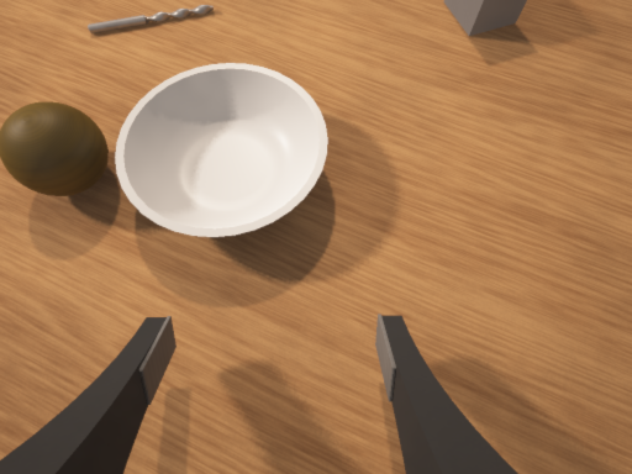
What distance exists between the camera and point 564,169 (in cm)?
16.6

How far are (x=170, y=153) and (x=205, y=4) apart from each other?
0.097 meters

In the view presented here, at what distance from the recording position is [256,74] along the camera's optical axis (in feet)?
0.527

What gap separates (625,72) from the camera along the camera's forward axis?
18.8 cm

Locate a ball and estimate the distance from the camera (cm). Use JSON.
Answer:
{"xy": [53, 148], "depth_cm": 13.4}

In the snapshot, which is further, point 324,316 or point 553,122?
point 553,122

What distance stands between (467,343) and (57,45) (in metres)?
0.227

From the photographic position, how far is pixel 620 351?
13.7 cm

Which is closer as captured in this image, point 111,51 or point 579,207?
point 579,207

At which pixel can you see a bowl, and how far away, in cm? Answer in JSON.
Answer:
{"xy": [221, 149], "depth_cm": 16.5}

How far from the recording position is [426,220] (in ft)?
0.514

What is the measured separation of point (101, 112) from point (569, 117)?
20.7 centimetres

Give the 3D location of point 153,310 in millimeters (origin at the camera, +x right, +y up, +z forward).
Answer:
(-57, -26, 142)

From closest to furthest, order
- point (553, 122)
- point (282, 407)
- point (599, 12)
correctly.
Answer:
point (282, 407), point (553, 122), point (599, 12)

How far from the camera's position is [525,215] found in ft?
0.517

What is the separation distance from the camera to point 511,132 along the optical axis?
0.174 meters

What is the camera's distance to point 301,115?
0.157 meters

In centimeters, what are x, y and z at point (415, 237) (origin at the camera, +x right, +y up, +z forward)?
(3.8, 0.0, 15.4)

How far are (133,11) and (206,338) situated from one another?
6.79 inches
